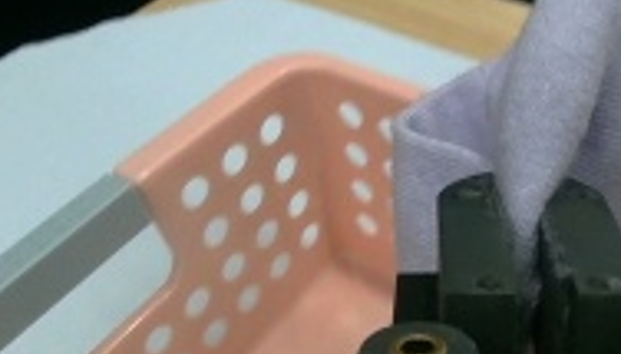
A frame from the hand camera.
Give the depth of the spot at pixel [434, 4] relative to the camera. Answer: Approximately 41.0 cm
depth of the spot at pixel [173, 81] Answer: Approximately 36.9 cm
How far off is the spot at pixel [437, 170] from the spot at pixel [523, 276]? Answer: Approximately 3.2 cm
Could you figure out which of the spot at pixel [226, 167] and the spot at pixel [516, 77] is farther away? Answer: The spot at pixel [226, 167]
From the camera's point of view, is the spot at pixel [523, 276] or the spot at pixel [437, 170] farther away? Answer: The spot at pixel [437, 170]
